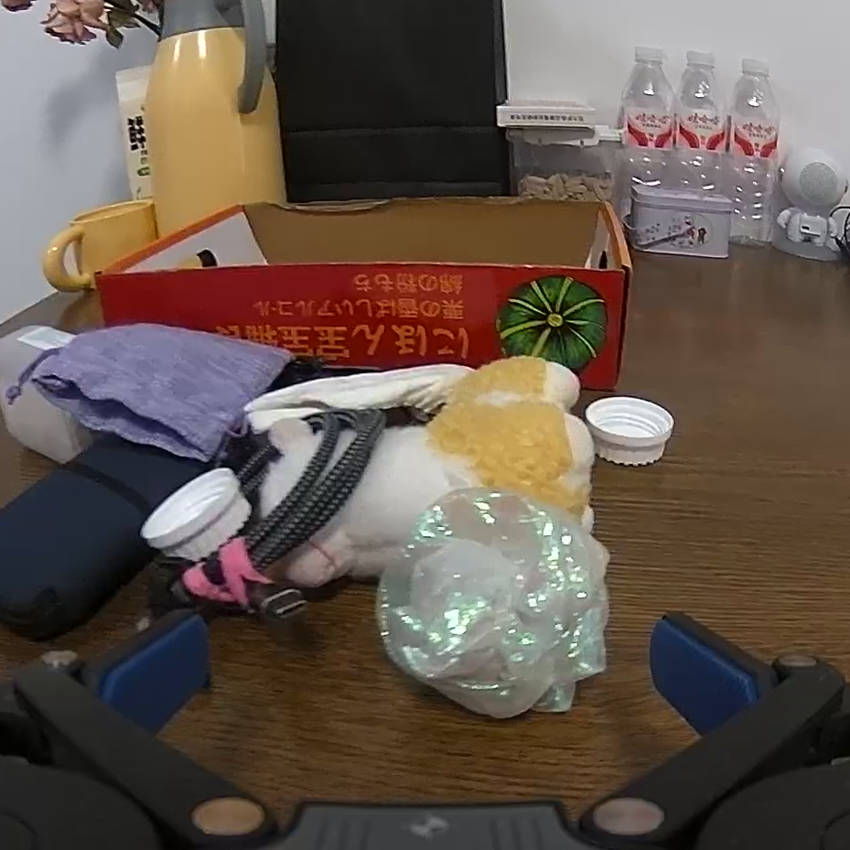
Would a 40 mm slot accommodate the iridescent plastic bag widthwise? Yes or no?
no
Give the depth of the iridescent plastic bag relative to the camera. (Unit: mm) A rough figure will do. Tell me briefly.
The iridescent plastic bag sits 167 mm from the camera.
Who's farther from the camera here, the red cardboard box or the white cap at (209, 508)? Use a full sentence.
For the red cardboard box versus the white cap at (209, 508), the deeper object is the red cardboard box.
